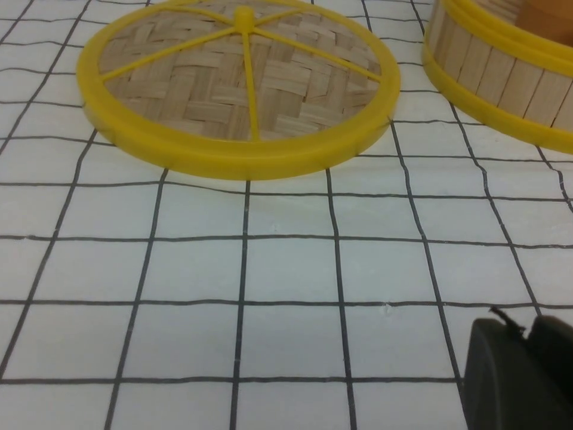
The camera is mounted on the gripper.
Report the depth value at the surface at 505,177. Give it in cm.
34.3 centimeters.

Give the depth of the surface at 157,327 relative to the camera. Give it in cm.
25.0 centimeters.

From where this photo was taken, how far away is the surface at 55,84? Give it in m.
0.387 meters.

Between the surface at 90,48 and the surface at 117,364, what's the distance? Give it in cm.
24.3 centimeters.

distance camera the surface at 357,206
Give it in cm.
31.6 centimeters.

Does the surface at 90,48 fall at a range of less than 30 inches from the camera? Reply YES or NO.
YES.

